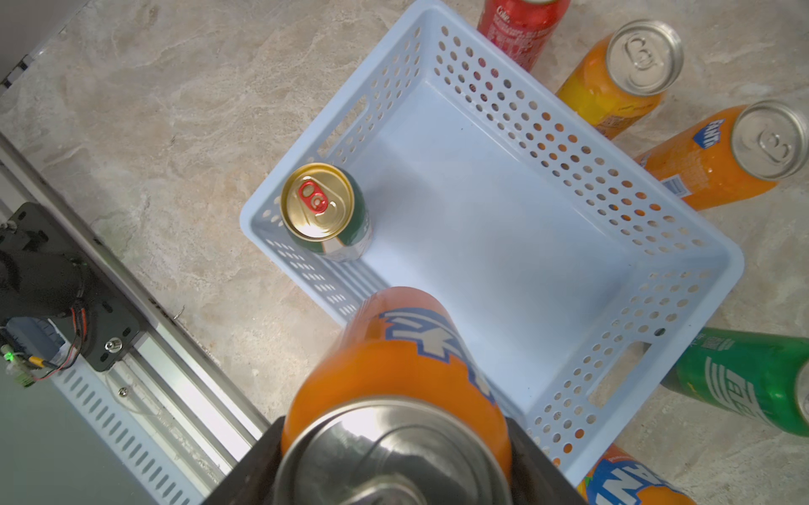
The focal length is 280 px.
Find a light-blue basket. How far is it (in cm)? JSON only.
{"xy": [525, 183], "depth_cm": 31.6}
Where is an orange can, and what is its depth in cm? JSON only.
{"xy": [407, 363], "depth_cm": 7.5}
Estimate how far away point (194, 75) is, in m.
0.347
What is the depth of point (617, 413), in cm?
22.2
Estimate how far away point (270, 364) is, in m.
0.321
